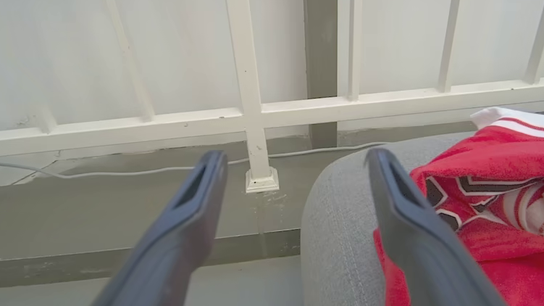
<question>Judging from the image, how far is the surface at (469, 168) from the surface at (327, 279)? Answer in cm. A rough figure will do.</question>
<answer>My estimate is 19 cm.</answer>
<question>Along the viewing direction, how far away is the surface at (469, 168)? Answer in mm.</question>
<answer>The depth is 189 mm.</answer>
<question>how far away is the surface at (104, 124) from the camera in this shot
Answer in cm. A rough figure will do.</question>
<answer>Its depth is about 71 cm.</answer>
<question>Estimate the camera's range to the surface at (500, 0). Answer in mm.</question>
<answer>850 mm from the camera.</answer>
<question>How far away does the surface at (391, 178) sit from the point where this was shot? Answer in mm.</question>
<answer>About 93 mm from the camera.</answer>
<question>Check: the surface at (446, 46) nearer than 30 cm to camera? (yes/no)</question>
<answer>No</answer>
